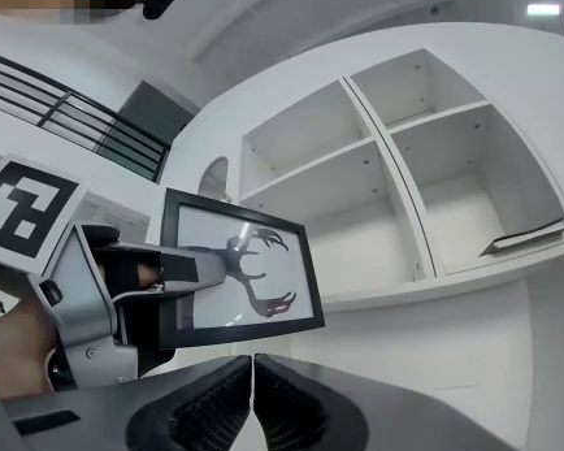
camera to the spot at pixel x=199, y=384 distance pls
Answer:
~2.3 in
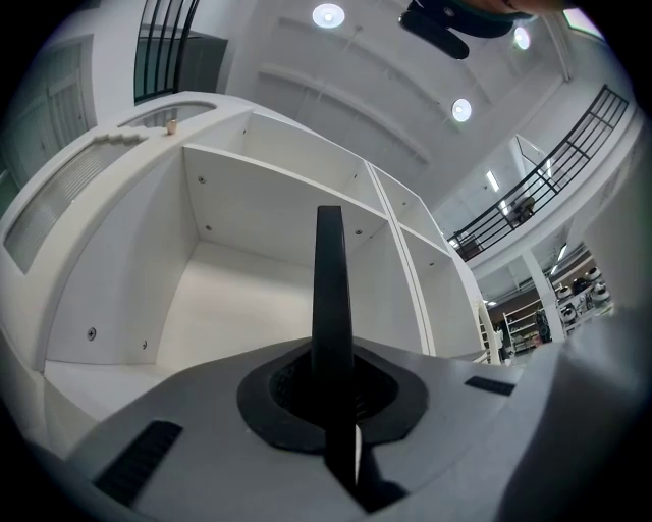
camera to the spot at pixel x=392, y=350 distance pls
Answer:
~3.1 in
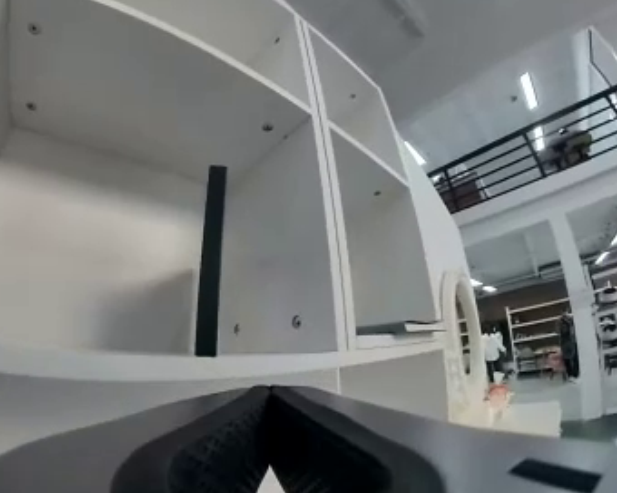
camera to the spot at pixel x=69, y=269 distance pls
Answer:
~11.1 in
